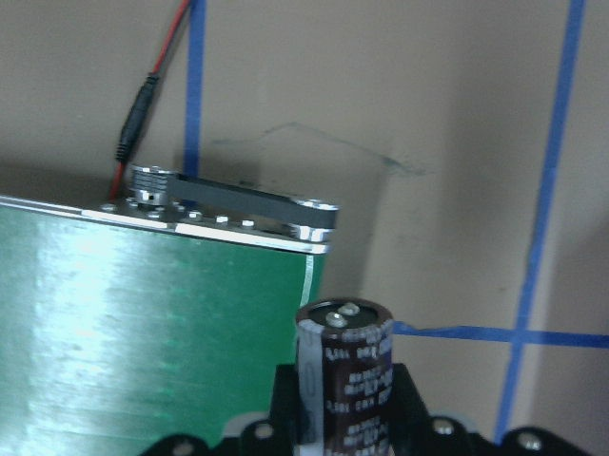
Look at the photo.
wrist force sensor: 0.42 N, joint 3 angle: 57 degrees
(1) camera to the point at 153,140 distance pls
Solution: Roughly 28.1 cm.
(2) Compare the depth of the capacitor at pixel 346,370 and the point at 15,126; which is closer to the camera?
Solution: The capacitor at pixel 346,370.
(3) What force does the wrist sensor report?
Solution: 0.42 N
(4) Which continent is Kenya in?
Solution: Africa
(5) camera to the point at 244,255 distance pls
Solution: Roughly 22.2 cm.
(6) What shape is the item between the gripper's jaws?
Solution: It is shaped like a cylinder.
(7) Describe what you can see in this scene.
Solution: A gripper at the bottom of the view holds a dark can-shaped part with light markings and two metal terminals on top. To the left is a flat green surface with two pulleys joined by a black belt along its edge, and a red wire with a black connector above it. The pale surface beyond is marked with blue lines.
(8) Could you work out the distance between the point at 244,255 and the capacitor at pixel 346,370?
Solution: Roughly 10.5 cm.
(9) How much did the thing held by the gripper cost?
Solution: The photo can't tell me that.
